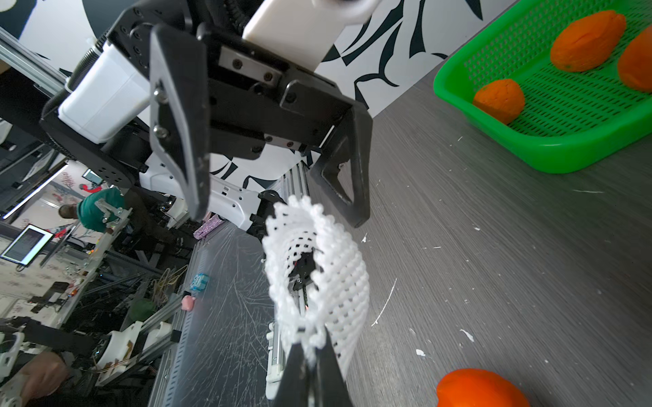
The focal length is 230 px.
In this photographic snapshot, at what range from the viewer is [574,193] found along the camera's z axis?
0.278m

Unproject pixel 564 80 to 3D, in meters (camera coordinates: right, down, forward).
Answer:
(0.382, -0.177, 0.347)

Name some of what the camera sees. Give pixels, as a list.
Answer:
- lit monitor (26,245)

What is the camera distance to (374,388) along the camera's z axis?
0.308 m

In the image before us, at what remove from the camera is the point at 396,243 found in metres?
0.396

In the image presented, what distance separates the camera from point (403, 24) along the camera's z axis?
1.877 ft

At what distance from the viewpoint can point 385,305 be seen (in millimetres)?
355

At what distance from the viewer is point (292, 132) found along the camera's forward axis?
0.590ft

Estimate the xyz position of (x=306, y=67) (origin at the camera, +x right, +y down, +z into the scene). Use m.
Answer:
(-0.005, -0.085, 0.151)

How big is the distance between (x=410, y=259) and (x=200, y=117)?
1.160ft

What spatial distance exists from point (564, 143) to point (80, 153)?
59.1cm

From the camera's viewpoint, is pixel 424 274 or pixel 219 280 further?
pixel 219 280

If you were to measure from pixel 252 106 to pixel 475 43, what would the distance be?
0.430 meters

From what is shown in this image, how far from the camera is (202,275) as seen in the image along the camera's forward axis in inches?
29.66

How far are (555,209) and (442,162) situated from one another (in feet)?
0.559

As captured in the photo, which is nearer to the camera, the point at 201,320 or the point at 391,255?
the point at 391,255

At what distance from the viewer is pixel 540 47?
1.235 feet

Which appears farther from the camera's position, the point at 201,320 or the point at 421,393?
the point at 201,320
